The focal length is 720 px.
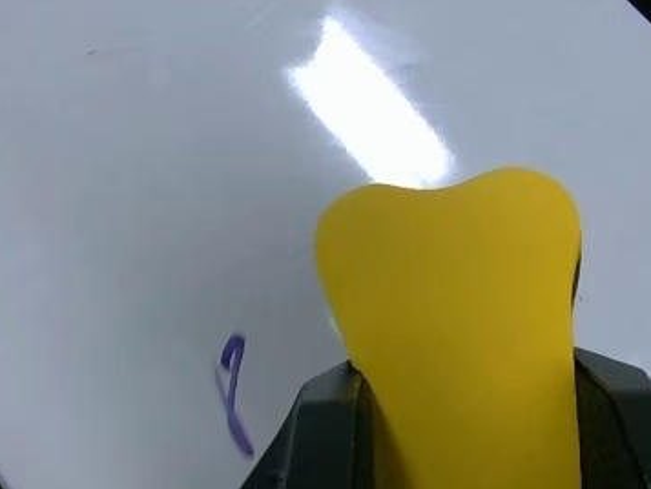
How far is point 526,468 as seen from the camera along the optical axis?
0.272 ft

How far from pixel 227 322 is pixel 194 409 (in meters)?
0.023

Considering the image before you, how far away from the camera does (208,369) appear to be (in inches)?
6.95

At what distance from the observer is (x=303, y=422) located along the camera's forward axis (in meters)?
0.078

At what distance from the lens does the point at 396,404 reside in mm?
88

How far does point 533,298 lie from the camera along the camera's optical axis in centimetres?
9.0

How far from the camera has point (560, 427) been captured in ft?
0.278

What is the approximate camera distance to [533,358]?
88 millimetres

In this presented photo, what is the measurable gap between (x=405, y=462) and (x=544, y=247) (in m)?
0.033

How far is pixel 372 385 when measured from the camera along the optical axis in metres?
0.089

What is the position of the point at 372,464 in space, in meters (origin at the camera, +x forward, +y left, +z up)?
(0.083, -0.006, -0.026)

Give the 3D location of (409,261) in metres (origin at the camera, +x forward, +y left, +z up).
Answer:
(0.094, -0.011, -0.002)

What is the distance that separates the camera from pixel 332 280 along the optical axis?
9.6 centimetres

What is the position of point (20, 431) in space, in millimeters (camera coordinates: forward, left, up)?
(183, 76, -47)
